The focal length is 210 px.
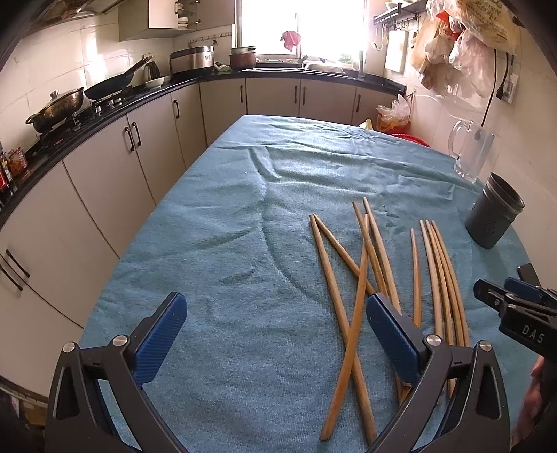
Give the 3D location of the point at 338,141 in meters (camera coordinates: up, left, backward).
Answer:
(0.196, -0.133, -0.419)

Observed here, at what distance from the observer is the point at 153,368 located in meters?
0.065

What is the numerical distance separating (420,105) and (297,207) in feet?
3.956

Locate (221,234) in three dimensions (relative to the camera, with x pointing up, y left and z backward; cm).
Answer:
(-0.3, 5.9, -22.6)

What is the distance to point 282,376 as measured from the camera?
5.19 inches

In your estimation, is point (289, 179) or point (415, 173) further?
point (415, 173)

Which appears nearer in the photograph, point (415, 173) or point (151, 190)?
point (415, 173)

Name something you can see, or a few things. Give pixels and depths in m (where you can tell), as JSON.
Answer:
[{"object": "blue tablecloth", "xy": [226, 223], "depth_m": 0.239}, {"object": "glass mug", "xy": [473, 153]}]

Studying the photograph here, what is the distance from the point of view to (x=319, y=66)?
116.2 cm

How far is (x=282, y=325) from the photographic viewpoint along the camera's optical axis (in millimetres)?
161

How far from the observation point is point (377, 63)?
1.237 metres

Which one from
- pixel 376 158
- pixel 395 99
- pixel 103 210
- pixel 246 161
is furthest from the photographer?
pixel 395 99

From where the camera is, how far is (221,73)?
48.44 inches

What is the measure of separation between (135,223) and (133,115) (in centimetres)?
54.3

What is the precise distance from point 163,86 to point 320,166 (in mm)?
1269

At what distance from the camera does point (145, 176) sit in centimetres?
94.0

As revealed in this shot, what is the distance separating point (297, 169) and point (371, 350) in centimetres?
26.6

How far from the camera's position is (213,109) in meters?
1.349
